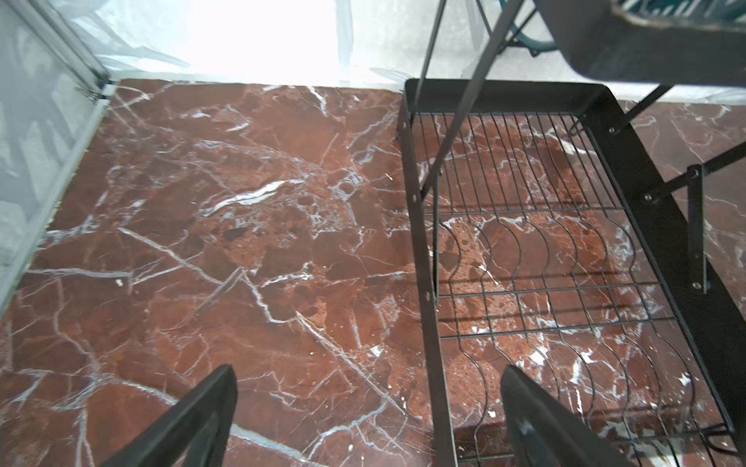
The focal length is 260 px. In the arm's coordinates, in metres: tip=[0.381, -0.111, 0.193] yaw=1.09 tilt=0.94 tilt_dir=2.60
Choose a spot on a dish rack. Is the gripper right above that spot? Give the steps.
Dish rack: at (571, 289)
Where the gripper would land: (357, 375)
Error right in the image ≈ 0.232 m
Error up in the image ≈ 0.077 m
Image right, in the arm's axes = (cos(yaw), sin(yaw)) = (cos(1.09), sin(1.09)) = (0.462, 0.887)
Image up, in the arm's axes = (-sin(yaw), cos(yaw)) = (-0.887, 0.462)
Move = error right · image right + error up · image up = 0.232 · (0.462, 0.887) + 0.077 · (-0.887, 0.462) = (0.039, 0.241) m
Target = tip + move = (0.381, -0.111) + (0.039, 0.241) = (0.420, 0.130) m
Length of the move = √(0.039² + 0.241²) = 0.244 m
Lined up (within 0.02 m)? 0.244 ≥ 0.02, so no
